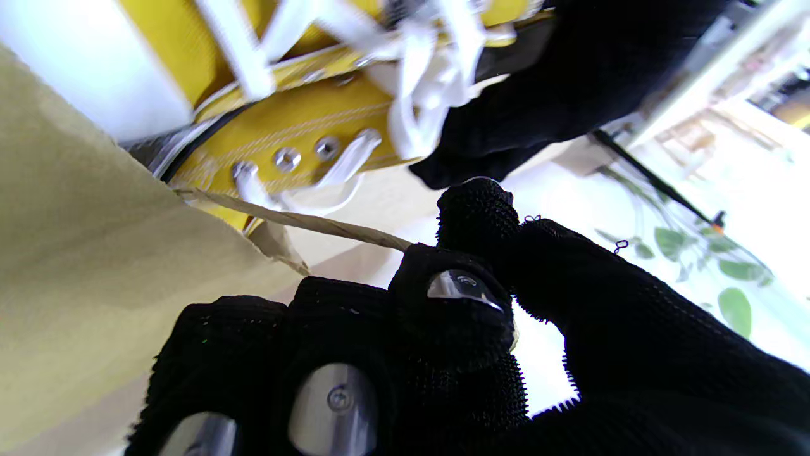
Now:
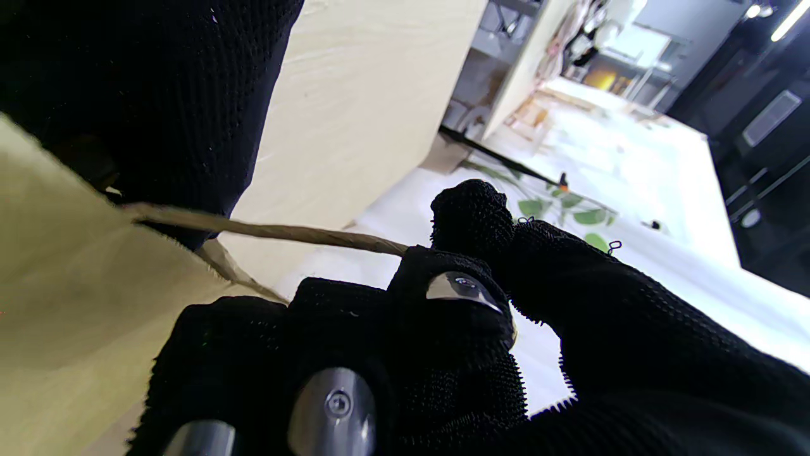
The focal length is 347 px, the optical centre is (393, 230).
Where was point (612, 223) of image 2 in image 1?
[768, 285]
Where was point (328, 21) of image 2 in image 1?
out of view
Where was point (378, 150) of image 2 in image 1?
hidden
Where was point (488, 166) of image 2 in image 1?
[631, 180]
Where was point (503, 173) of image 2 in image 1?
[647, 192]
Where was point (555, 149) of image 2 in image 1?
[709, 183]
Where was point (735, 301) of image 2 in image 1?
out of view
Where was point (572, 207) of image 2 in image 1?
[720, 252]
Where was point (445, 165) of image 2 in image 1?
[580, 166]
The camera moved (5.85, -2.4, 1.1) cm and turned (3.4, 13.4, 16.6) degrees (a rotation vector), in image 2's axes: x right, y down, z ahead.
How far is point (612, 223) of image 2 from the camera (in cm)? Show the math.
In image 1: (768, 285)
Lens distortion: too large to triangulate
Depth: about 86.7 cm
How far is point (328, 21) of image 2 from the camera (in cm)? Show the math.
In image 1: out of view, so can't triangulate
Depth: about 33.6 cm
